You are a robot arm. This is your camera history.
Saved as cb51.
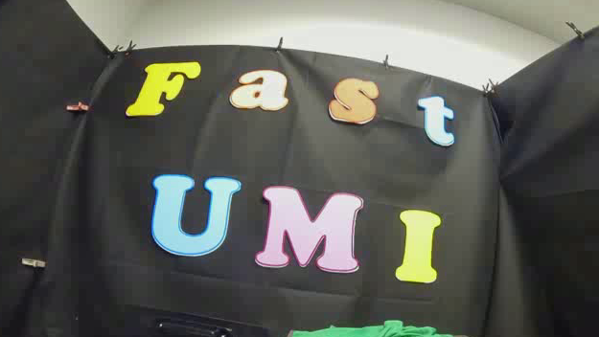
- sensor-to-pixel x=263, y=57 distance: 134 cm
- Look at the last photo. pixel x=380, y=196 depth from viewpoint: 112 cm
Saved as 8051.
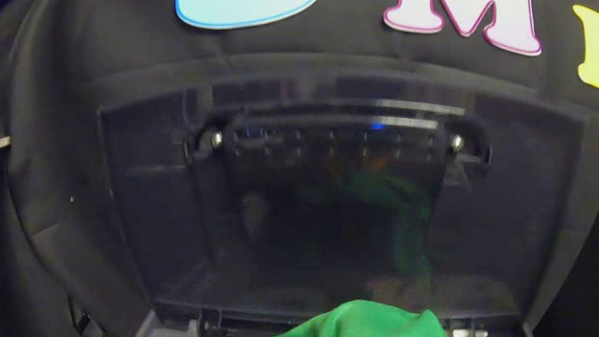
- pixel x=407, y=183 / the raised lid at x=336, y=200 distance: 5 cm
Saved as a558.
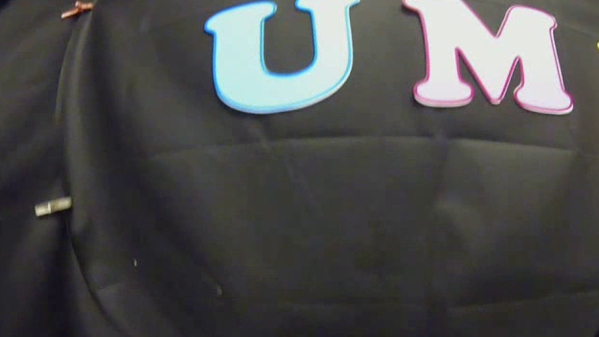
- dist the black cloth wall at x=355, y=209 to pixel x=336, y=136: 16 cm
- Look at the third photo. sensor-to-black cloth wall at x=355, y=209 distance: 58 cm
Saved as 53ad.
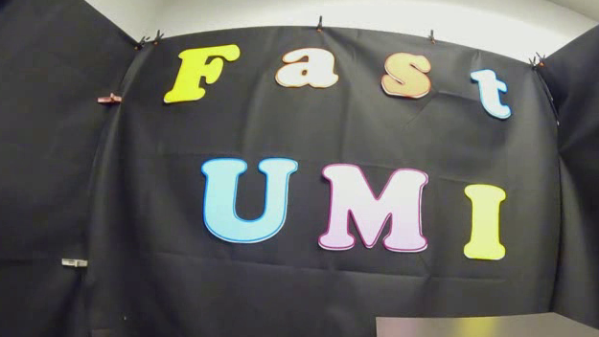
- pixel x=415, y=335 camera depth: 37 cm
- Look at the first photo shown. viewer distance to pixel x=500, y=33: 163 cm
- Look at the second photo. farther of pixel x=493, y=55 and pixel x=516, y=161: Pixel x=493, y=55
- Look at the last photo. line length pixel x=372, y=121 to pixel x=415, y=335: 86 cm
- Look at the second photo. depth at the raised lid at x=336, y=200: 19 cm
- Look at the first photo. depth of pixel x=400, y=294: 97 cm
